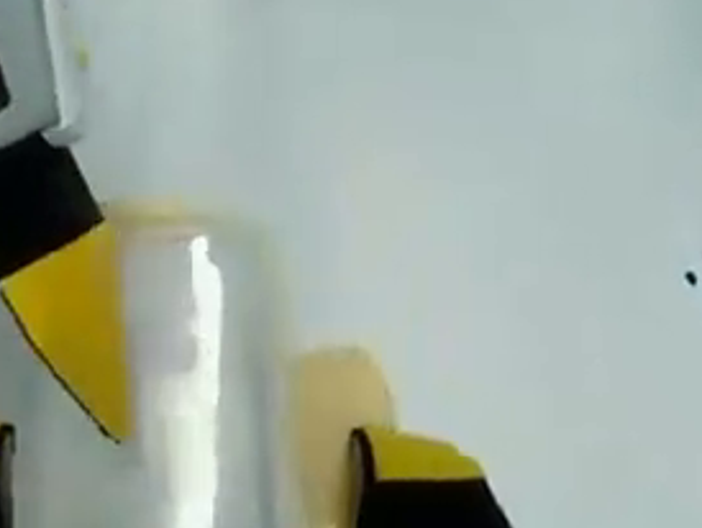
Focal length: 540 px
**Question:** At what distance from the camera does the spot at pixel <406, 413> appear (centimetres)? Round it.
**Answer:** 23 cm

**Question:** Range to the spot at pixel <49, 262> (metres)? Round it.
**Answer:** 0.09 m

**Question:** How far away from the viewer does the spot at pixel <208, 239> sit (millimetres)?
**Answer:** 257 mm

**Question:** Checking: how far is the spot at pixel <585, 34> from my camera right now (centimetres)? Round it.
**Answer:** 45 cm

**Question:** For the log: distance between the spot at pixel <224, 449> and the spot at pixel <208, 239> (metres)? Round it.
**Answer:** 0.10 m

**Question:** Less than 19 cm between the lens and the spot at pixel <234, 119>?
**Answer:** no

